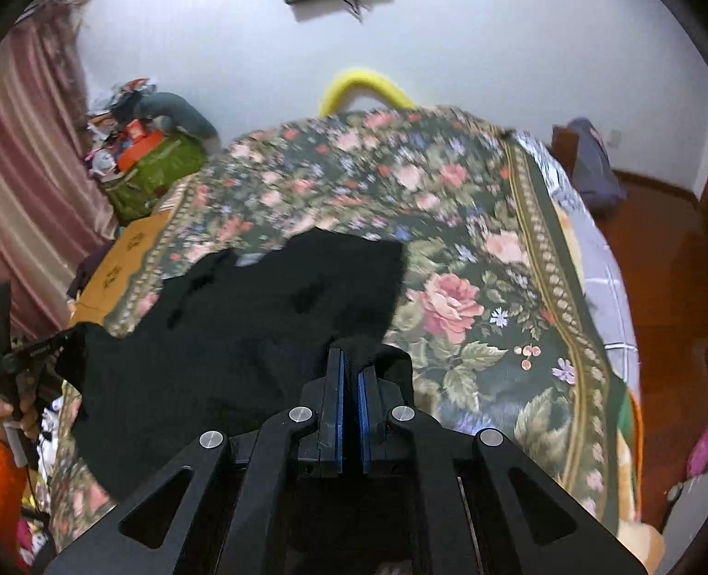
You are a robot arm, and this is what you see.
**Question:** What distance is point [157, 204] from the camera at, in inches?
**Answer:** about 33.5 inches

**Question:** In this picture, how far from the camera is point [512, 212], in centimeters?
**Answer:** about 31.9 centimeters

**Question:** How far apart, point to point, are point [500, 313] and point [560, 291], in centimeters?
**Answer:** about 10.2 centimeters

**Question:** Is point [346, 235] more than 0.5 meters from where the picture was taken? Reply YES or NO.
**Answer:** NO

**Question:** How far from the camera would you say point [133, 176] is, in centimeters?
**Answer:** about 106.4 centimeters

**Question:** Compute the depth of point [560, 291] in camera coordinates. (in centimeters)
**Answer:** about 22.2 centimeters

